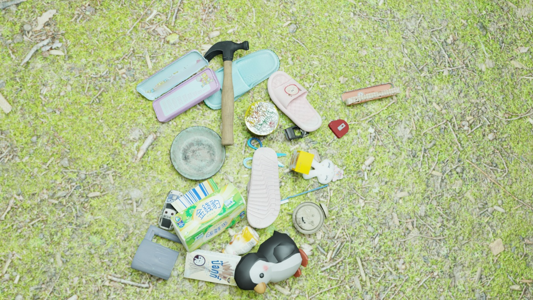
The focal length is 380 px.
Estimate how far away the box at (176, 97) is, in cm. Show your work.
Edge pixels: (146, 98), (207, 60)
Real size across the line of sight ≈ 20.4 cm
Apparent size = √((207 − 146)² + (98 − 60)²) = 72 px
Depth = focal length × real size / apparent size = 380 × 20.4 / 72 = 107.7 cm
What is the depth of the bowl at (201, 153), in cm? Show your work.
Edge pixels: (170, 153), (225, 153)
Real size across the line of sight ≈ 16.0 cm
Apparent size = 225 − 170 = 55 px
Depth = focal length × real size / apparent size = 380 × 16.0 / 55 = 110.5 cm
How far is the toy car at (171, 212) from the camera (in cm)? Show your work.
Edge pixels: (176, 190), (164, 229)
Real size across the line of sight ≈ 11.6 cm
Apparent size = √((176 − 164)² + (229 − 190)²) = 41 px
Depth = focal length × real size / apparent size = 380 × 11.6 / 41 = 107.5 cm
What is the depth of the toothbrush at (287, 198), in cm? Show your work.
Edge pixels: (280, 203), (327, 184)
Real size across the line of sight ≈ 15.3 cm
Apparent size = √((327 − 280)² + (203 − 184)²) = 51 px
Depth = focal length × real size / apparent size = 380 × 15.3 / 51 = 114.0 cm
